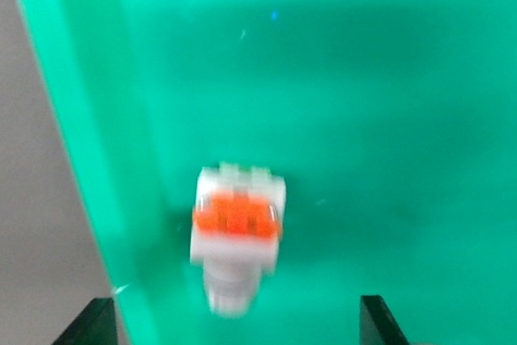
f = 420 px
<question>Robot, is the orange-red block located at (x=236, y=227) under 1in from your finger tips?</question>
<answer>No</answer>
